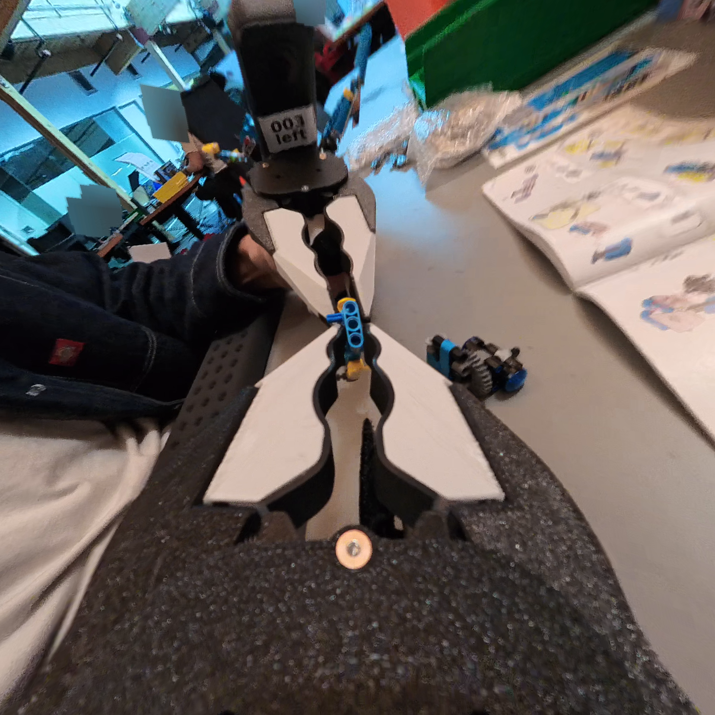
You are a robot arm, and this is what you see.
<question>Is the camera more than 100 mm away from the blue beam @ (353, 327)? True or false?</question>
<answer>True</answer>
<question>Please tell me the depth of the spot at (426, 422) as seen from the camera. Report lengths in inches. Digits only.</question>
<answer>3.2</answer>
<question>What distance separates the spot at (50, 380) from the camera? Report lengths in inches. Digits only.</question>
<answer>11.9</answer>
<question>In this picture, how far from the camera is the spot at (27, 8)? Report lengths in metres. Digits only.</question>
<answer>3.508</answer>
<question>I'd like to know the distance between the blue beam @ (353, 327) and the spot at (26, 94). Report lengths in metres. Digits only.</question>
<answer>7.379</answer>
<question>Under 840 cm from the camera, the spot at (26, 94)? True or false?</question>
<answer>True</answer>
